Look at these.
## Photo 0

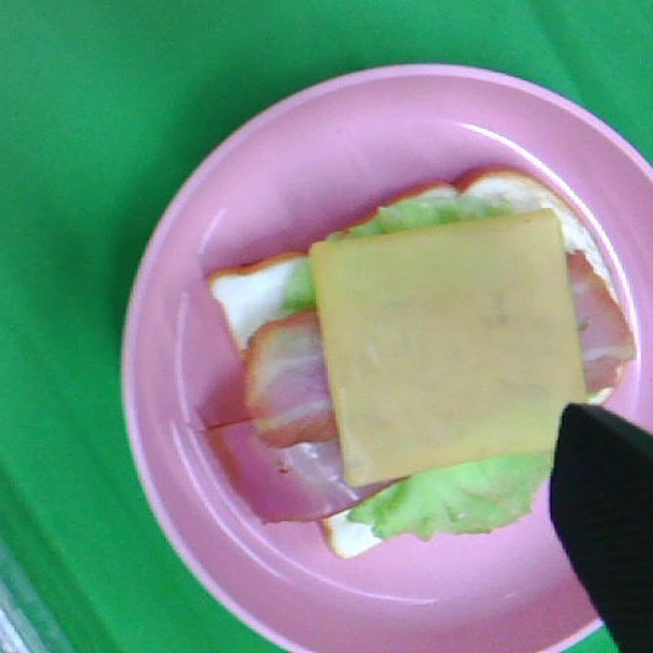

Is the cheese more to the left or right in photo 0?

Right

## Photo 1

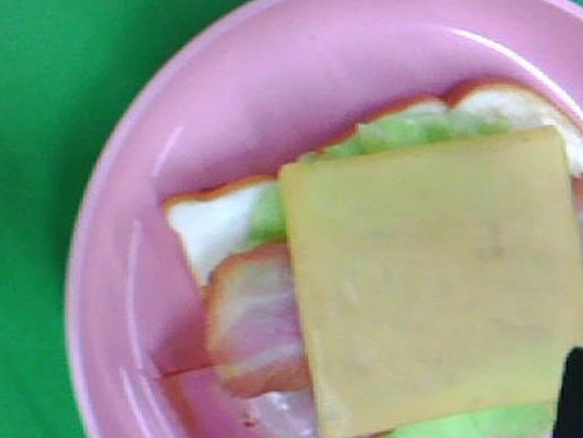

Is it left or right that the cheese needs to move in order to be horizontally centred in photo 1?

Left

